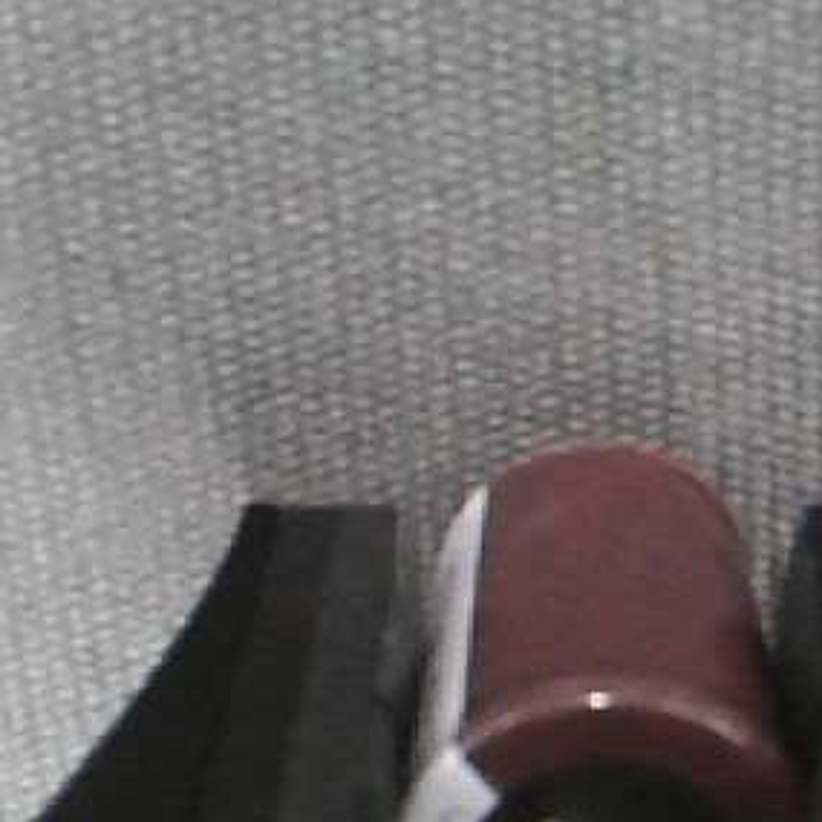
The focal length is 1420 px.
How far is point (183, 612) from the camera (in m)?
0.13
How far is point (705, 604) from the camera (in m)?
0.10
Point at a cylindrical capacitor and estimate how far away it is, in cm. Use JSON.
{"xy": [604, 814], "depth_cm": 9.3}
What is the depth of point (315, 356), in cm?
12.5
